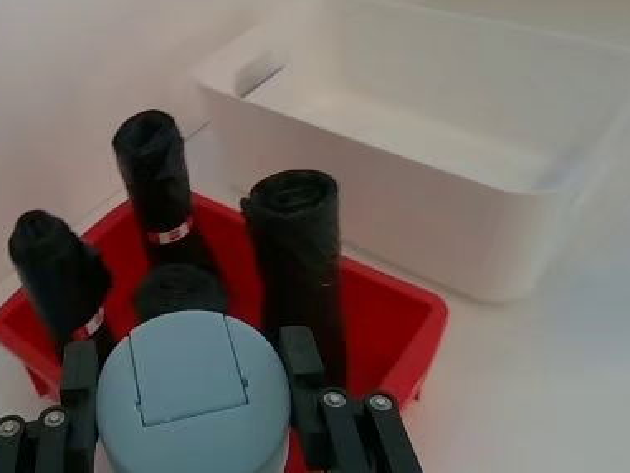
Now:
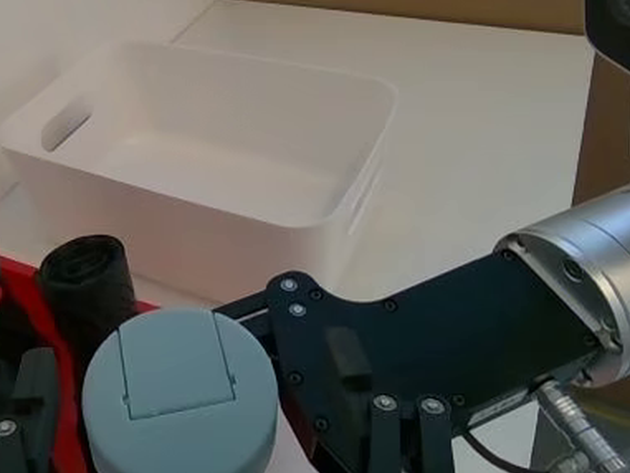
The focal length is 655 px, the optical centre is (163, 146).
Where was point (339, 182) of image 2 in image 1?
[555, 165]
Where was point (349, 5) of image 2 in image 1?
out of view
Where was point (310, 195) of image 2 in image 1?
[518, 175]
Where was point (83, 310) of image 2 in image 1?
[290, 241]
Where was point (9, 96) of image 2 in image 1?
[203, 40]
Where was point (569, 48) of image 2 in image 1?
out of view
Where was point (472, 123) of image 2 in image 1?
out of view
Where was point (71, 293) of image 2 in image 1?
[282, 222]
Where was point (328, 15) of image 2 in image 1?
out of view
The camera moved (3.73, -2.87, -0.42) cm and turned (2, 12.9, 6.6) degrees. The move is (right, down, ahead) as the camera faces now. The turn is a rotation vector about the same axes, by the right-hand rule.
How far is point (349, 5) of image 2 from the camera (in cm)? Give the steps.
Match in image 1: out of view, so can't triangulate
Depth ≈ 91.6 cm
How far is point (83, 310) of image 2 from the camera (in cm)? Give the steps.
Match in image 1: (290, 241)
Lens distortion: small
Without the rotation = (290, 241) rotated by (-2, -12.9, -6.6) degrees = (153, 256)
Shift in x = 153 - 83 = 70 px
Pixels from centre = 153 - 163 = -10 px
Depth = (focal length · move right - pixels from centre · move ahead) / shift = (655 · 3.73 - (-10) · (-0.42)) / 70 = (2443.15 - 4.2) / 70 = 2438.95 / 70 = 34.8 cm
